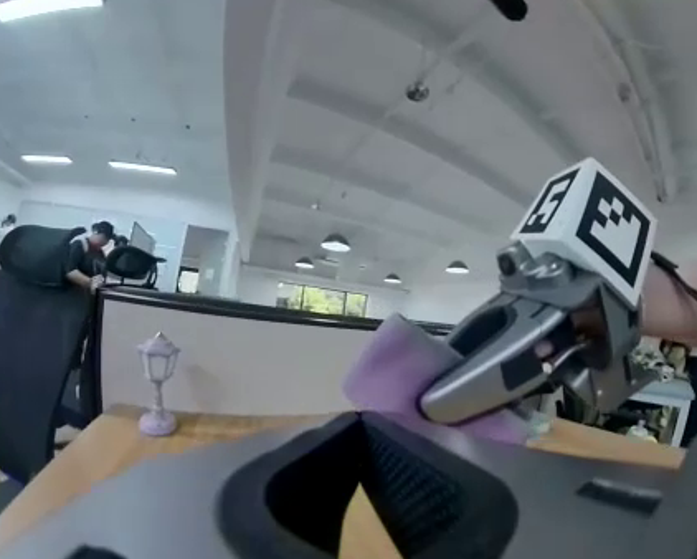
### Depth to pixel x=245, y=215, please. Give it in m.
3.46

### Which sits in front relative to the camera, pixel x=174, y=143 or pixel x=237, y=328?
pixel x=237, y=328

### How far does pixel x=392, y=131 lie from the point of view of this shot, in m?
3.22

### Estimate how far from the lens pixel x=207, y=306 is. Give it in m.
0.52

